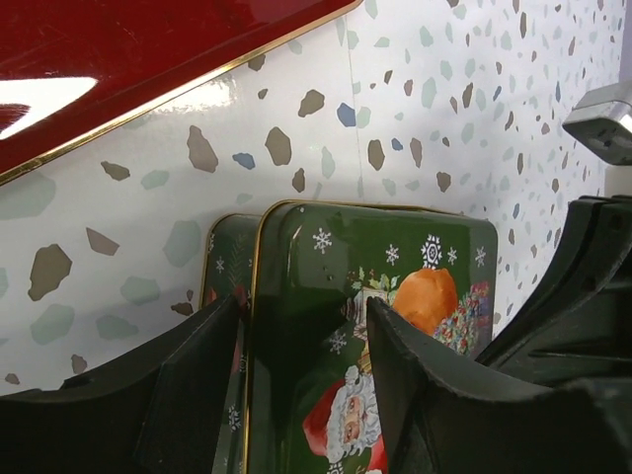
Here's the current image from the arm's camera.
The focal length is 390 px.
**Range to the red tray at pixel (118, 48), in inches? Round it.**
About 5in from the camera.

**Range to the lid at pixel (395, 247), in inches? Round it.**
Around 7in.

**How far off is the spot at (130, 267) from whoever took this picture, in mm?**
The camera is 156mm from the spot at (130, 267).

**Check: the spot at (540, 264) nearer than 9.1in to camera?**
No.

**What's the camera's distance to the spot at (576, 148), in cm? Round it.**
It's about 46cm away.

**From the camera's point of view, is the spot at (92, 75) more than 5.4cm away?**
Yes.

